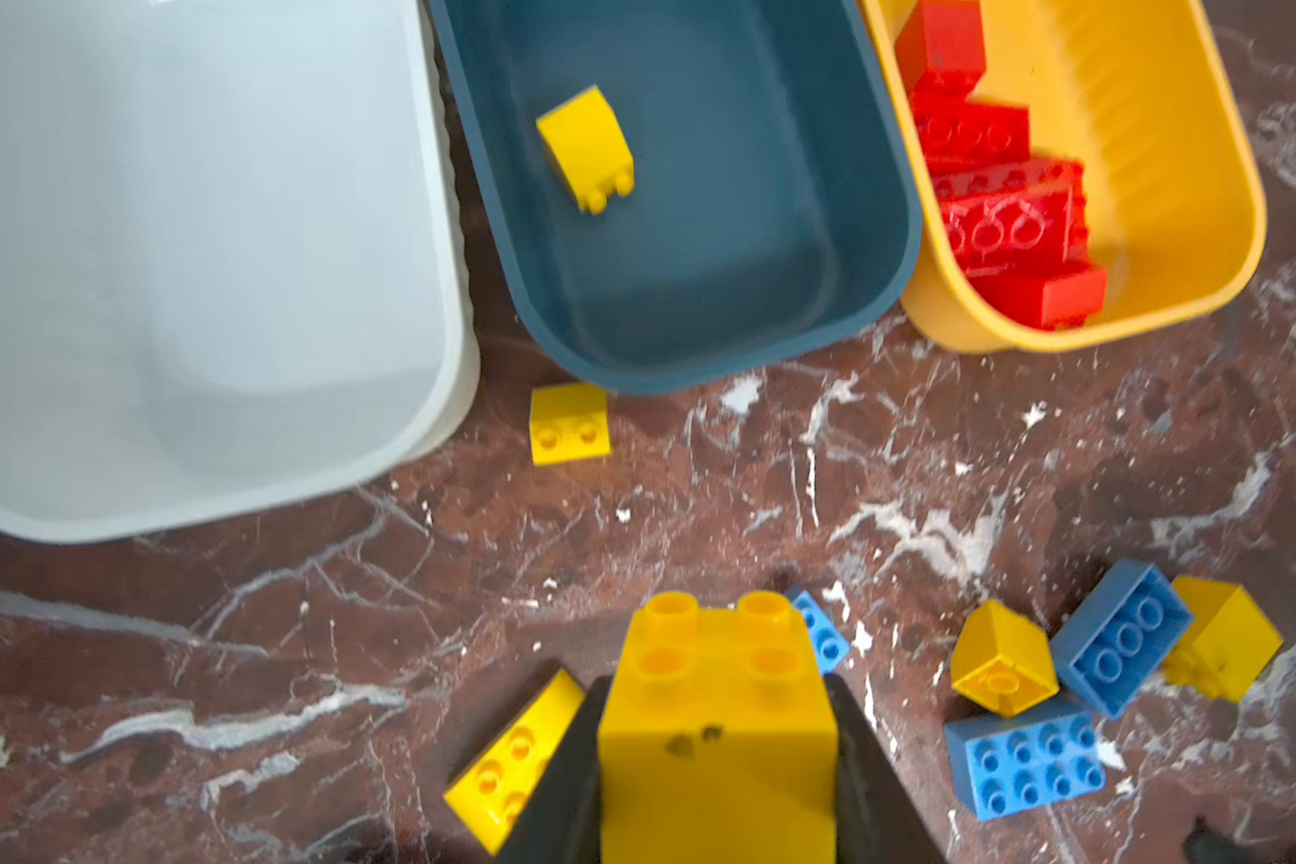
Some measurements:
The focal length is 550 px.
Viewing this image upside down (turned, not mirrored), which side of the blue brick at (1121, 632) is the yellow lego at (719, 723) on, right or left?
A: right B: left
A: right
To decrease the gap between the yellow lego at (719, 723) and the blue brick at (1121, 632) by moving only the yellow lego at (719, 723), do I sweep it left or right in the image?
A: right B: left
A: right
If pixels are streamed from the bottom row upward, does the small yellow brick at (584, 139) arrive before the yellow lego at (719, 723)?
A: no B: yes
A: no
